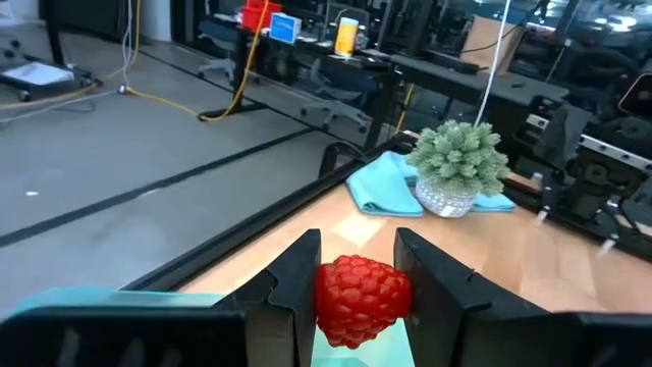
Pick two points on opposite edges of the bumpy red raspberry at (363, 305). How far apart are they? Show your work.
Actual span ≈ 2.2 cm
Edge pixels: (363, 257), (363, 343)
Apparent span = 343 - 257 = 86 px
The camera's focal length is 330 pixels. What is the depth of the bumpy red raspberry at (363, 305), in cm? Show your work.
Distance = focal length · actual span / apparent span = 330 · 2.2 / 86 = 8.4 cm
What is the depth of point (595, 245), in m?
0.56
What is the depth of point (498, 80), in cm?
101.4
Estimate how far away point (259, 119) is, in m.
2.94
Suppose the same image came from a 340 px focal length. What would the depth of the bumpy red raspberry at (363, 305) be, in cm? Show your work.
Distance = focal length · actual span / apparent span = 340 · 2.2 / 86 = 8.7 cm
